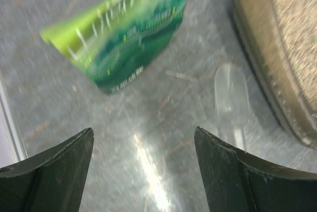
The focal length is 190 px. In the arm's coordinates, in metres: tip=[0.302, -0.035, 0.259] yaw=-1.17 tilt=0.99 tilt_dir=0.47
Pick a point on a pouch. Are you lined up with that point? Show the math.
Pouch: at (128, 40)
Going straight down, the gripper lands at: (156, 128)
Error right in the image ≈ -0.035 m
Error up in the image ≈ 0.130 m
Image right, in the arm's axes = (cos(yaw), sin(yaw)) = (cos(-1.17), sin(-1.17)) = (0.390, -0.921)
Image up, in the arm's axes = (-sin(yaw), cos(yaw)) = (0.921, 0.390)
Move = error right * image right + error up * image up = -0.035 * (0.390, -0.921) + 0.130 * (0.921, 0.390) = (0.106, 0.083) m
Target = tip + move = (0.302, -0.035) + (0.106, 0.083) = (0.408, 0.048) m
Length of the move = sqrt(0.106^2 + 0.083^2) = 0.135 m
Lined up (within 0.02 m)? 0.135 >= 0.02, so no
